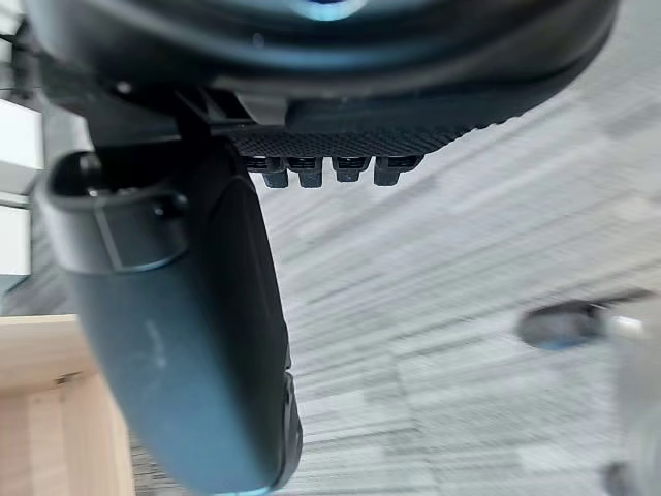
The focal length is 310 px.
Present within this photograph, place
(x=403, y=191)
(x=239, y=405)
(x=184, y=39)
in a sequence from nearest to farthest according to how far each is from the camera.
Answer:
(x=184, y=39) < (x=239, y=405) < (x=403, y=191)

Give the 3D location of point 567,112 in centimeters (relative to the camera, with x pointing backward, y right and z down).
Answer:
(-53.2, 39.7, -23.6)

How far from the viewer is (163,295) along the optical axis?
51 mm

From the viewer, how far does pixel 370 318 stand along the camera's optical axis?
67.5 cm

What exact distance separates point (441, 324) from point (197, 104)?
613 mm

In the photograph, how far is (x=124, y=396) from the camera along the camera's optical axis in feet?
0.20

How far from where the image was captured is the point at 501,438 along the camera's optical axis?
533 mm

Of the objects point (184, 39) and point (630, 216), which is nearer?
point (184, 39)

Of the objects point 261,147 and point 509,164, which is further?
point 509,164

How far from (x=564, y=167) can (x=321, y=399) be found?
666 millimetres

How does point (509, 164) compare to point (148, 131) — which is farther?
point (509, 164)

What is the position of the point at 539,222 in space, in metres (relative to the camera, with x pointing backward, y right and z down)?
(-0.534, 0.349, -0.048)

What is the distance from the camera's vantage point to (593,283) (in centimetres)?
49.2

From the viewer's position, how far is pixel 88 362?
3.291 ft

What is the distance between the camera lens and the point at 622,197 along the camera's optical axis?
0.48 metres

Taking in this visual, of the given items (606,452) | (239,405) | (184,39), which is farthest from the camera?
(606,452)

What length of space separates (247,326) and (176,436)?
0.03 m

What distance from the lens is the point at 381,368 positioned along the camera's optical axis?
653 mm

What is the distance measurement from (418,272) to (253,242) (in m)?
0.60

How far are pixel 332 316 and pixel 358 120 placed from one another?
689 mm

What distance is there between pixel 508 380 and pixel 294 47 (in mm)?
630

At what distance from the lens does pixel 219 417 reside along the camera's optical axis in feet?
0.21

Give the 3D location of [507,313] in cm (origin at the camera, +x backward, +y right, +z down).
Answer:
(-54.4, 30.0, 11.0)
